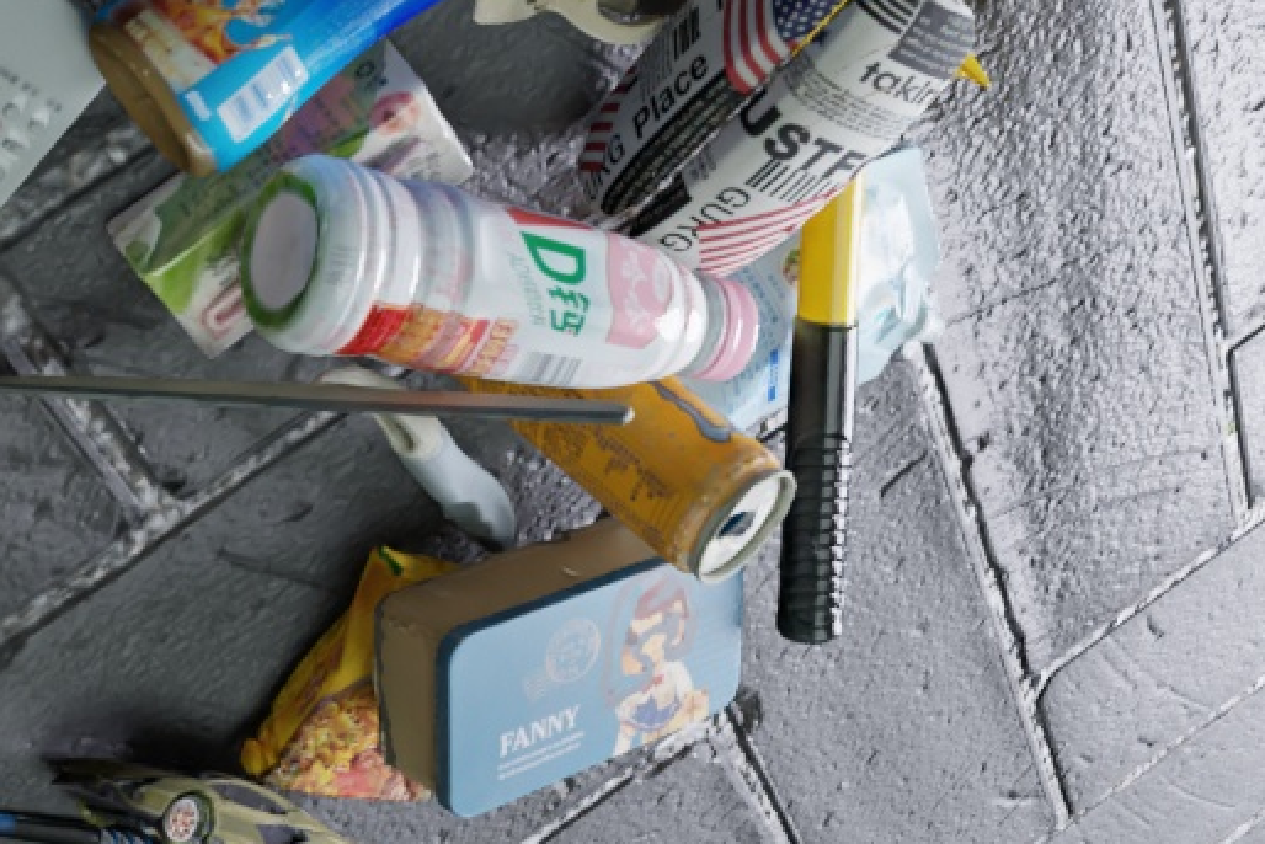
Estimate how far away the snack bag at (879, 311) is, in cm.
98.8
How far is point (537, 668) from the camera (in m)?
0.933
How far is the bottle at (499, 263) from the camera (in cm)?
81.0
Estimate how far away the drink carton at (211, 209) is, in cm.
81.4
